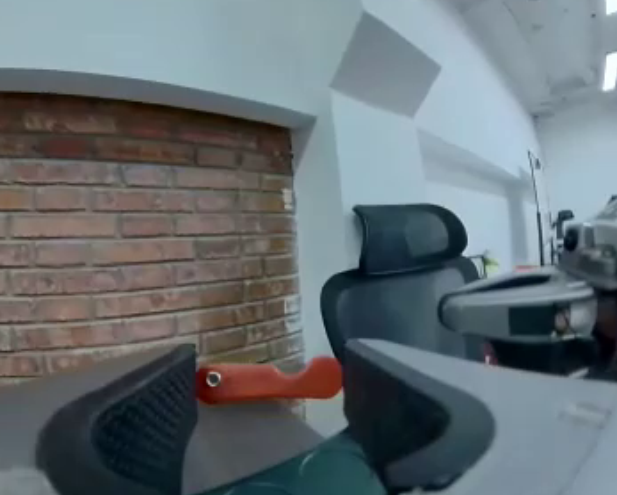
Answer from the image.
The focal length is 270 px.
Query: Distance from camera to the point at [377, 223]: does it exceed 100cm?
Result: nope
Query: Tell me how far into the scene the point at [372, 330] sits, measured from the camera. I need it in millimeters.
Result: 572
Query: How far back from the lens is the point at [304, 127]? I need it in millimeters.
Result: 701
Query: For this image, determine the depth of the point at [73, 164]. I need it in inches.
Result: 16.3
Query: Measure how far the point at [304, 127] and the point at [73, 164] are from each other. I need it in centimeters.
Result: 58.9
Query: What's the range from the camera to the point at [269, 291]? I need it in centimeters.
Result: 72.1
